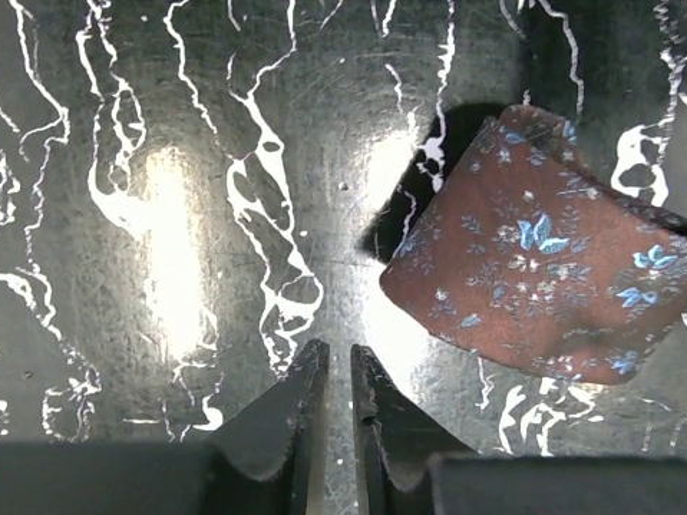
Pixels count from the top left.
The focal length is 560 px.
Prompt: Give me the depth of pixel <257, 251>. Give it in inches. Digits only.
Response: 9.3

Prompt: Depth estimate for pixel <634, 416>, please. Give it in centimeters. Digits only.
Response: 27.1

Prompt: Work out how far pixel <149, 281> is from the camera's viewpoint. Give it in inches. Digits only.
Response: 9.3

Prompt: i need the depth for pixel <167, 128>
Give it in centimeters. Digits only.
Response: 22.3

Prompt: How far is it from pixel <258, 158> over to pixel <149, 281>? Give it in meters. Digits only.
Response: 0.070

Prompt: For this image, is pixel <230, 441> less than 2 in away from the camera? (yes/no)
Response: No

